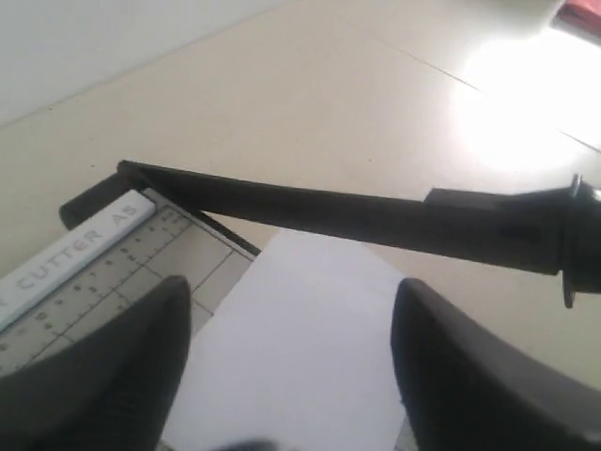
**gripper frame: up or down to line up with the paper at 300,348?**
Shift down.

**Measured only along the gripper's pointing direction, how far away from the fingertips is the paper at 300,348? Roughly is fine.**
Looks like 9 centimeters.

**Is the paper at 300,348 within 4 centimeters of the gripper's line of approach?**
No.

